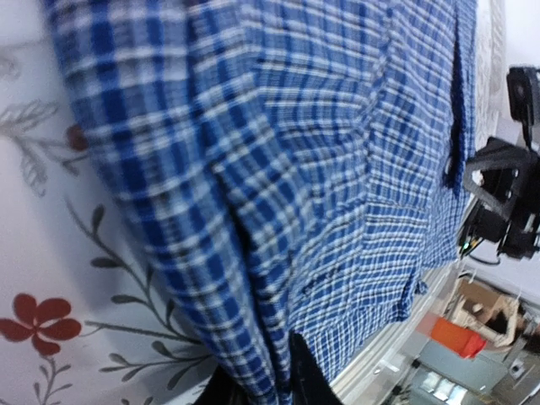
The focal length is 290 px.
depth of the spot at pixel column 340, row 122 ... 0.079 m
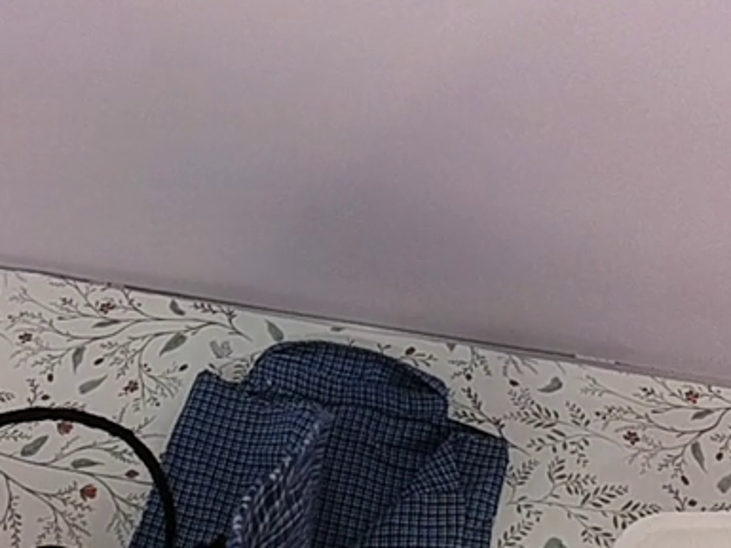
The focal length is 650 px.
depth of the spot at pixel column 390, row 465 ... 0.516 m
